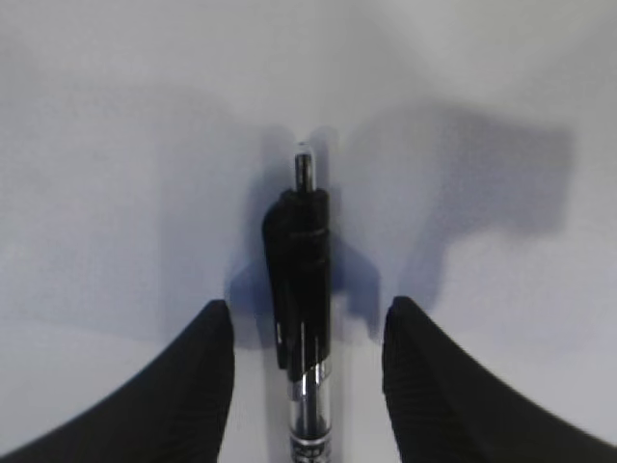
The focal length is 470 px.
(1) In image space from the wrist cam, does the gripper go up or down toward the black pen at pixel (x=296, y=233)? Reply in plain English.
Solution: Up, in its own frame.
(2) How far do I shift left or right to line up with the black pen, in centimeters? Reply in plain English.
Solution: Should be 0.2 centimetres to the left.
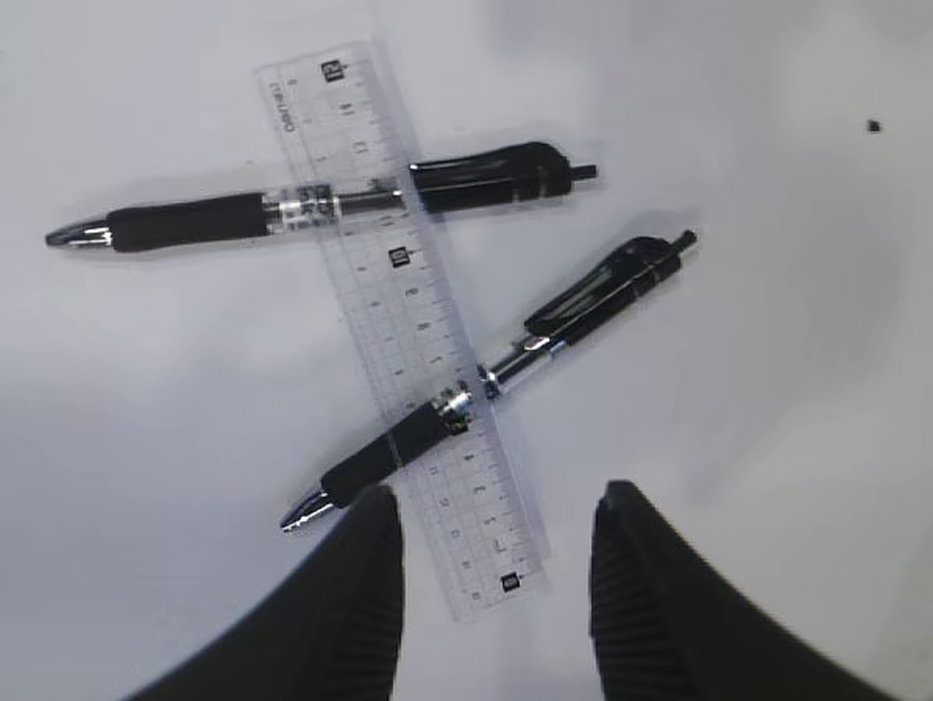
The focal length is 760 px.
(3) In image space from the wrist cam, does the gripper go up or down toward the ruler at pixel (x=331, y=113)? Reply in plain English.
Solution: Up, in its own frame.
(4) How far do I shift left or right to line up with the ruler, in centimeters? Reply in plain English.
Solution: Should be 4.1 centimetres to the left.
